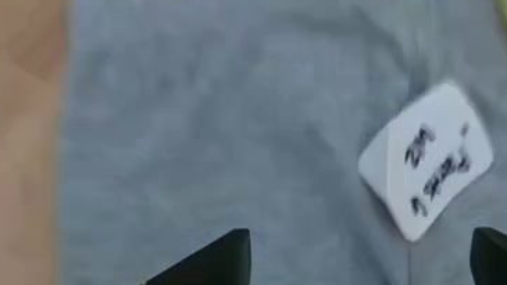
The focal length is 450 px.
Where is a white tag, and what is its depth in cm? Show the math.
Position in the image: (427, 157)
Edge pixels: (393, 119), (458, 193)
Span in the image = √((458 − 393)² + (193 − 119)²) = 98 px
Actual span ≈ 3.3 cm
Distance = focal length × actual span ÷ span in the image = 450 × 3.3 ÷ 98 = 15.2 cm
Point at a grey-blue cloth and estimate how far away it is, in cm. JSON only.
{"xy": [245, 75], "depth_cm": 14.5}
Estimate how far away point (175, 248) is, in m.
0.141
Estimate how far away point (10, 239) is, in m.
0.134
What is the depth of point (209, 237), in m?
0.143
